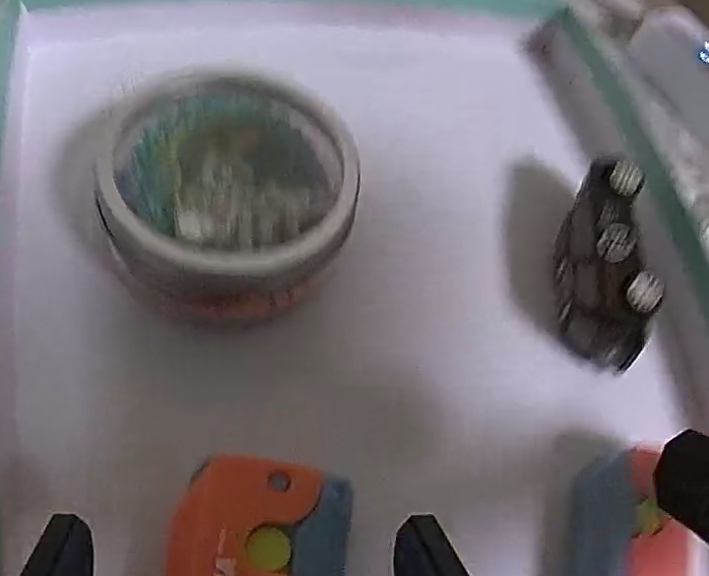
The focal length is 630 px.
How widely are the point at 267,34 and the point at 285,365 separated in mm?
136

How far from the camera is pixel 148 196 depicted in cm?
14.9

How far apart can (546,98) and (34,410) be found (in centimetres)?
23.3

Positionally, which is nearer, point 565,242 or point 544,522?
point 544,522

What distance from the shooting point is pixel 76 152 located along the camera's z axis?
184 mm

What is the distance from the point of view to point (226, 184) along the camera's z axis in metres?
0.159

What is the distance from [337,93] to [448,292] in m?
0.084

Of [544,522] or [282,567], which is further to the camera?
[544,522]

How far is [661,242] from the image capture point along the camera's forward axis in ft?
0.724

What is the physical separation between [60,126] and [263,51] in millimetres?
81

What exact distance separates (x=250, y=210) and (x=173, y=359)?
45mm

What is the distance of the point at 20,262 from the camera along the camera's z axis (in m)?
0.162

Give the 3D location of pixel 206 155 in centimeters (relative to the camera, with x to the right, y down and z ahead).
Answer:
(-3.8, -3.6, 16.1)

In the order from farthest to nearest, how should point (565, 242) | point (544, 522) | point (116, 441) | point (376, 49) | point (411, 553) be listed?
point (376, 49), point (565, 242), point (544, 522), point (116, 441), point (411, 553)

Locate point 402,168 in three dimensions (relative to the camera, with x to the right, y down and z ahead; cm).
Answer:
(1.7, -4.1, 21.3)

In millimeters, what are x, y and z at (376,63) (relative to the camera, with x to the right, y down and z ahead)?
(11, -88, 236)

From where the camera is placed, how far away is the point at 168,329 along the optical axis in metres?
0.165

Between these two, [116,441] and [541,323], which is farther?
[541,323]

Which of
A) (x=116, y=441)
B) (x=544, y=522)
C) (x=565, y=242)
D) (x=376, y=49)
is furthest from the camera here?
(x=376, y=49)

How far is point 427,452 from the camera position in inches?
6.62

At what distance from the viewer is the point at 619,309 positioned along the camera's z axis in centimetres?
17.4

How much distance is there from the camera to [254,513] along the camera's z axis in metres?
0.128

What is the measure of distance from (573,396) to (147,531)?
5.27 inches
